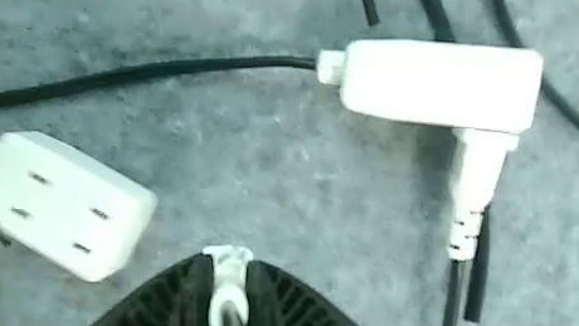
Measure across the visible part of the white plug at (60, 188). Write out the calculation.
Physical size ≈ 3.2 cm
Opposite edges: (28, 247), (81, 153)
Size in the image = √((81 - 28)² + (247 - 153)²) = 108 px
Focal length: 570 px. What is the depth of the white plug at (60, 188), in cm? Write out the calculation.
Depth = focal length × physical size / size in the image = 570 × 3.2 / 108 = 16.9 cm
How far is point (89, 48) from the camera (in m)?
0.18
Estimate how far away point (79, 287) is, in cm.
19.2
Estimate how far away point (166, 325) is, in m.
0.11
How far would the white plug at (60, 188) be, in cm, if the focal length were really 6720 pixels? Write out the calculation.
Depth = focal length × physical size / size in the image = 6720 × 3.2 / 108 = 199.1 cm
